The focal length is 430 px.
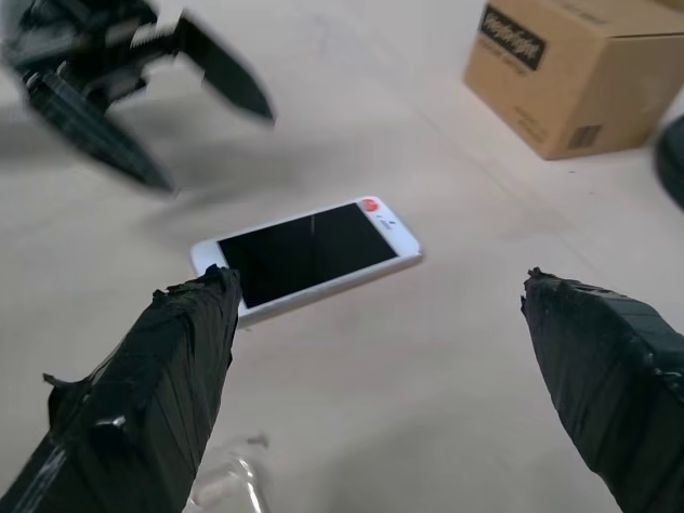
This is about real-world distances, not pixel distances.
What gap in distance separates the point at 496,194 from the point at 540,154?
6.0 cm

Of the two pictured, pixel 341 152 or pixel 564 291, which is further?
pixel 341 152

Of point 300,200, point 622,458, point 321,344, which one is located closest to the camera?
point 622,458

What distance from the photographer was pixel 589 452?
75 millimetres

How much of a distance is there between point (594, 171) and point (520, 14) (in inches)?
4.83

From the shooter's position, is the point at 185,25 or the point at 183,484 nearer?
the point at 183,484

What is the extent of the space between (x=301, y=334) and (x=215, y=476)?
6.7 centimetres

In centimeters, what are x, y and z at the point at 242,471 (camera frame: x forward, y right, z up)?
(15.5, -3.6, -7.9)

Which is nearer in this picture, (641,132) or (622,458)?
(622,458)

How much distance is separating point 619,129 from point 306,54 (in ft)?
0.87

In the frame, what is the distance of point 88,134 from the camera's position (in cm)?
18.4

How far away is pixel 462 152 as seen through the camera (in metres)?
0.31

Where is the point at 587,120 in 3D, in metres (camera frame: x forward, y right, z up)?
(0.282, 0.163, 0.090)

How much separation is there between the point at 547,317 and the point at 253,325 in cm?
13.7

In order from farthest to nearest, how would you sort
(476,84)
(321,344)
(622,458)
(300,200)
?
1. (476,84)
2. (300,200)
3. (321,344)
4. (622,458)

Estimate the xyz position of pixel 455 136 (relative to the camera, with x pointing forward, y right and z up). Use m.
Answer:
(0.322, 0.085, 0.090)

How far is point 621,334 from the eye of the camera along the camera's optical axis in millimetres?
66

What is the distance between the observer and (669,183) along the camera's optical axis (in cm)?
28.7

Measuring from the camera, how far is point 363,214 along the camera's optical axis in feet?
0.81

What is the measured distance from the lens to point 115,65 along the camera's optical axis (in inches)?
8.31

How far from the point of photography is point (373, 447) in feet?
0.53

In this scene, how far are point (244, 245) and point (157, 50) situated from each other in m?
0.12

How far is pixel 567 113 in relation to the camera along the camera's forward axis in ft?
0.91
